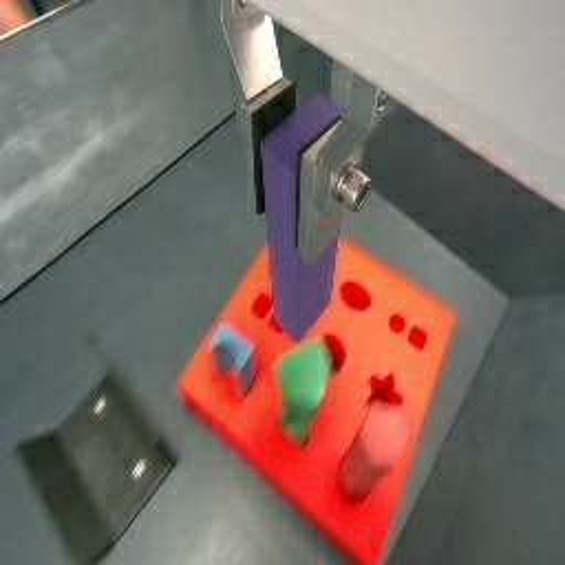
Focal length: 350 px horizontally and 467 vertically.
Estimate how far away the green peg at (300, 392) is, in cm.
25.8
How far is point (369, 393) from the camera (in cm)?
36.2
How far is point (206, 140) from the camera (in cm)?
59.7
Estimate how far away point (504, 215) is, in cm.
43.5
